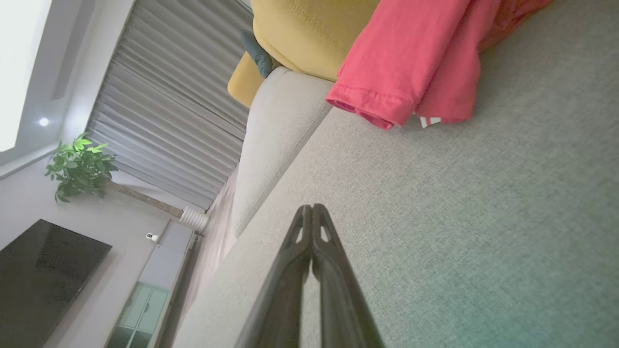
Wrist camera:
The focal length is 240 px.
Input: Am I right that the point at column 320, row 115 is closer to the camera than the point at column 69, row 22, or not?
Output: Yes.
Input: Which of the point at column 427, row 269 and the point at column 224, row 247 is at the front, depth-wise? Answer in a sentence.
Output: The point at column 427, row 269 is in front.
Input: Report the depth value at the point at column 526, row 313. In centimeters, please. Answer in a sentence.
Output: Its depth is about 10.2 centimeters.
Input: From where this photo was taken, how far away is the point at column 341, row 133? In centimeters, please. Tell me briefly.
Output: 30.7 centimeters, roughly.
Input: camera to the point at column 457, row 253 distance pls
In centimeters, please. Tell me briefly.
Output: Estimated at 13.3 centimeters.
Input: Measure the straight-line distance from the point at column 457, row 253 to the point at column 526, row 313. In centimeters, please. Tell me briefly.
Output: Best guess: 3.9 centimeters.
Input: What distance separates the point at column 224, row 247 from the point at column 69, row 22? In centimeters, please. Tell me briefly.
Output: approx 299.9 centimeters
